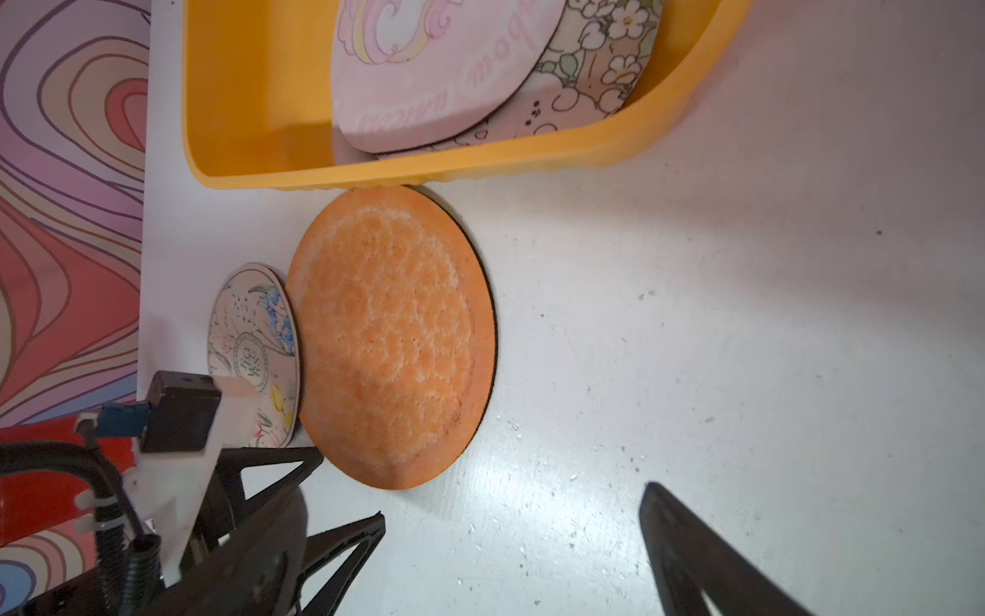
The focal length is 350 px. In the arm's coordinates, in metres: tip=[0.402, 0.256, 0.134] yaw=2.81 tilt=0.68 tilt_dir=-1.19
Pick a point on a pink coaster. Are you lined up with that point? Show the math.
Pink coaster: at (429, 60)
Where the gripper would land if it went straight down: (577, 410)
Gap right in the image: about -0.079 m
Gap up in the image: about 0.192 m
Image right, in the arm's axes = (cos(yaw), sin(yaw)) = (cos(2.81), sin(2.81)) = (-0.946, 0.326)
Image up, in the arm's axes = (-sin(yaw), cos(yaw)) = (-0.326, -0.946)
Move = gap right * image right + gap up * image up = -0.079 * (-0.946, 0.326) + 0.192 * (-0.326, -0.946) = (0.012, -0.207) m
New position = tip + move = (0.402, 0.256) + (0.012, -0.207) = (0.414, 0.049) m
Distance to move = sqrt(0.012^2 + (-0.207)^2) = 0.207 m
Lined up (within 0.02 m)? 0.207 >= 0.02, so no
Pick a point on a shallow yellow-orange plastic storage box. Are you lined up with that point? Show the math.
Shallow yellow-orange plastic storage box: at (258, 45)
Where the gripper would land if it went straight down: (577, 410)
Gap right in the image: about -0.257 m
Gap up in the image: about 0.262 m
Image right, in the arm's axes = (cos(yaw), sin(yaw)) = (cos(2.81), sin(2.81)) = (-0.946, 0.326)
Image up, in the arm's axes = (-sin(yaw), cos(yaw)) = (-0.326, -0.946)
Move = gap right * image right + gap up * image up = -0.257 * (-0.946, 0.326) + 0.262 * (-0.326, -0.946) = (0.158, -0.332) m
New position = tip + move = (0.402, 0.256) + (0.158, -0.332) = (0.560, -0.076) m
Distance to move = sqrt(0.158^2 + (-0.332)^2) = 0.368 m
Lined up (within 0.02 m)? 0.368 >= 0.02, so no
